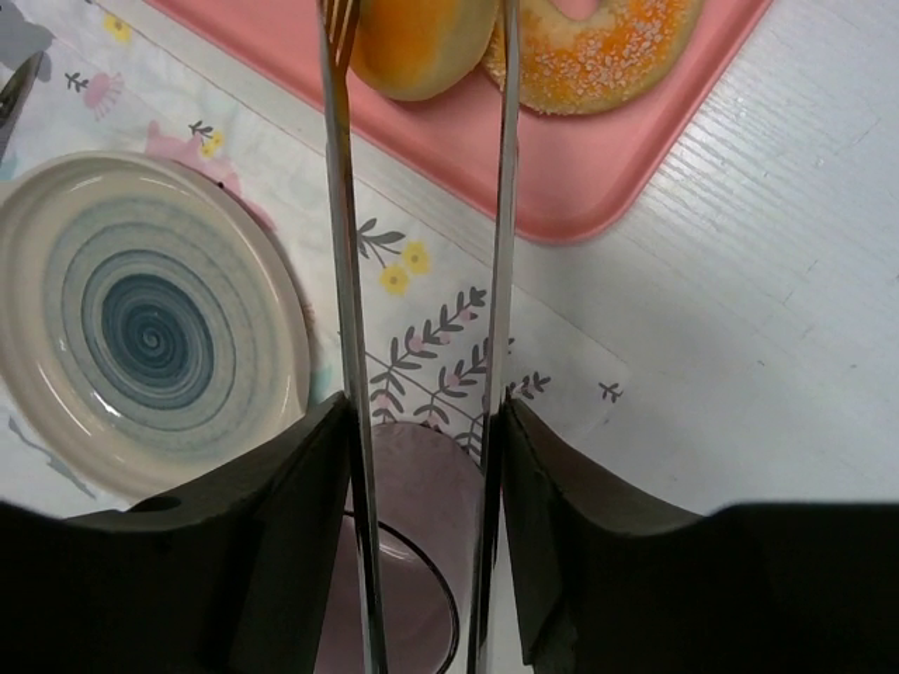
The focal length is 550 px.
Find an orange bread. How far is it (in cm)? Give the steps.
Position in the image: (585, 66)
Opposite edges: (521, 57), (679, 57)
Apparent size = 679 - 521 = 158 px
Real size ≈ 5.2 cm
Distance from the camera = focal length * real size / apparent size = 550 * 5.2 / 158 = 18.1 cm
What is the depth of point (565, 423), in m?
0.26
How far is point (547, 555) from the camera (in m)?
0.08
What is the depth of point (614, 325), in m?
0.24
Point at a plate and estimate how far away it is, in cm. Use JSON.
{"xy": [155, 344], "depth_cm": 28.7}
